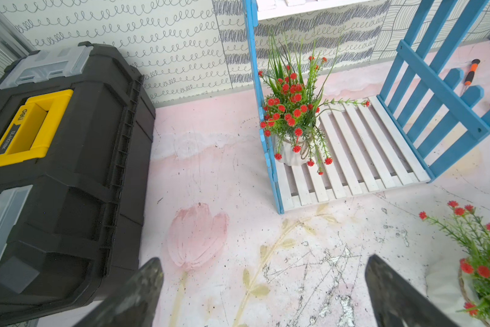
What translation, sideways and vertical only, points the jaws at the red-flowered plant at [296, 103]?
Correction is 0.041 m right and 0.019 m up.
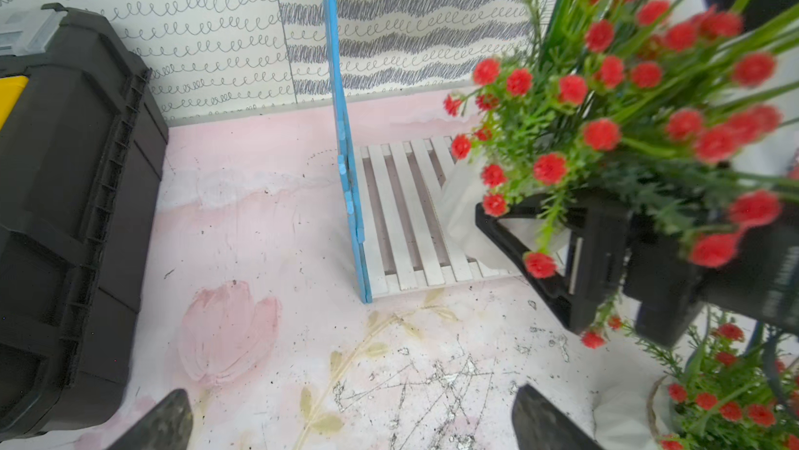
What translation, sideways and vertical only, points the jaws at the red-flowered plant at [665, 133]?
Correction is 0.104 m right and 0.064 m up.
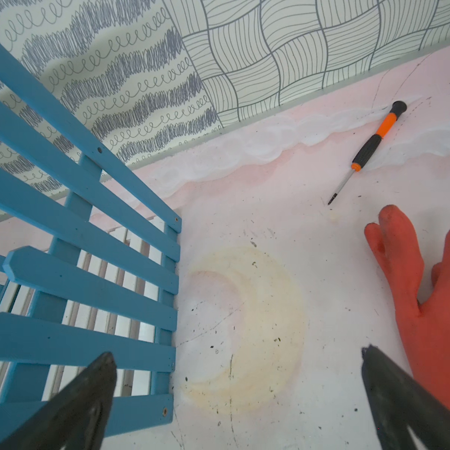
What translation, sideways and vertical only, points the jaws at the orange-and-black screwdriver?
Correction is 0.147 m right and 0.032 m up.
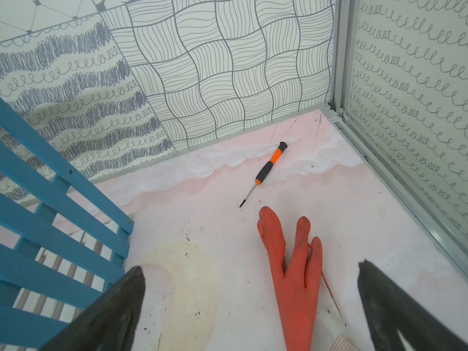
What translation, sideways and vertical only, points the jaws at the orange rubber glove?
Correction is 0.051 m right and 0.141 m down.
